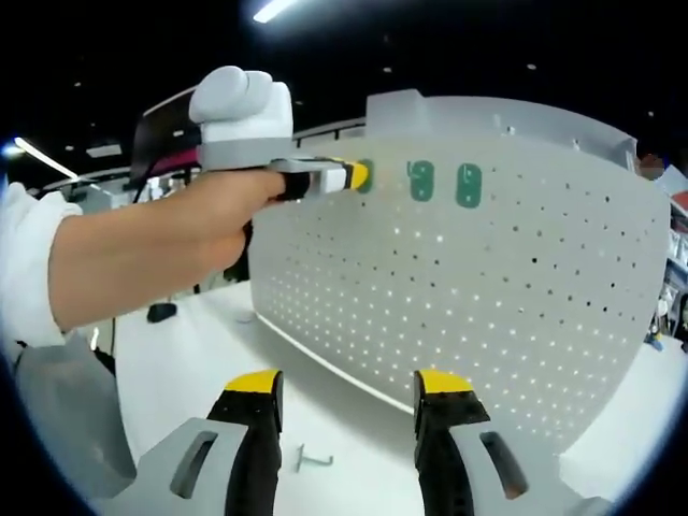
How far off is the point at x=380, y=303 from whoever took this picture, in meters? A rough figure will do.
Around 0.29 m.
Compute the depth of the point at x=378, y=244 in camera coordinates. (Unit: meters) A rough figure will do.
Somewhere near 0.27 m.
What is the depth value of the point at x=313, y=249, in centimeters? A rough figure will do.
Close to 35 cm.
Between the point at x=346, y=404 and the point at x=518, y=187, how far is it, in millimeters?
It comes to 357 mm.
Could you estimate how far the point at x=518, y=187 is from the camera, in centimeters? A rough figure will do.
16 cm or so.
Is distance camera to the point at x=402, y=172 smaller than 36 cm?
Yes.
